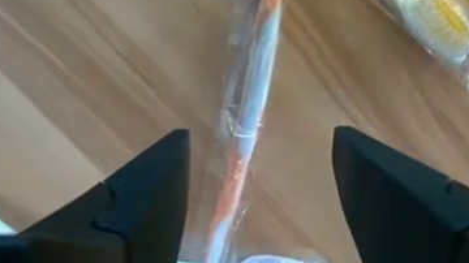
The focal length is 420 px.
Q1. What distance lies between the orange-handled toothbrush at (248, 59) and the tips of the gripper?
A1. The gap is 69 mm.

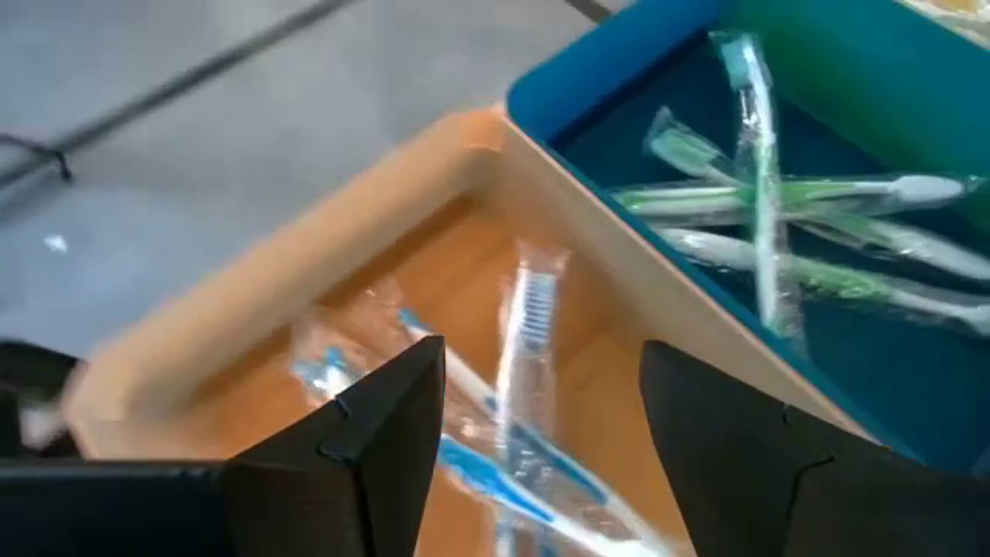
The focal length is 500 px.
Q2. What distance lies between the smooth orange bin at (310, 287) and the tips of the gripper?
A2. The gap is 153 mm.

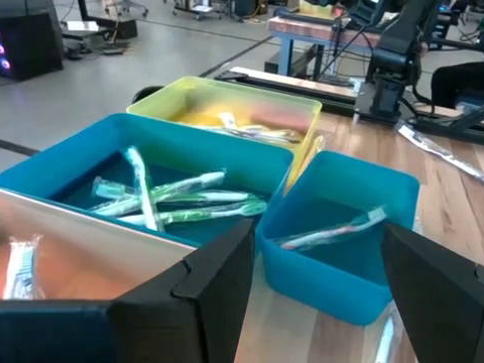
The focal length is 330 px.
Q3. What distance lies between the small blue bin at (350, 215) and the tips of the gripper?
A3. The gap is 313 mm.

